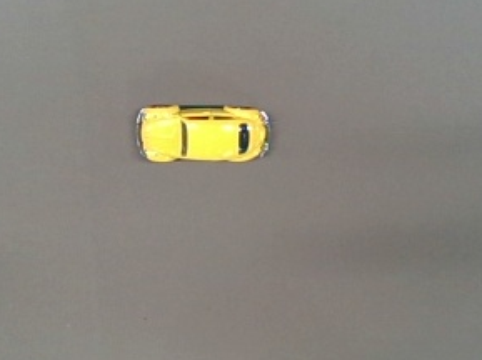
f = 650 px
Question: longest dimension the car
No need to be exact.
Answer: 11 centimetres

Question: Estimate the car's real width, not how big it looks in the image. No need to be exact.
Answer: 5 centimetres

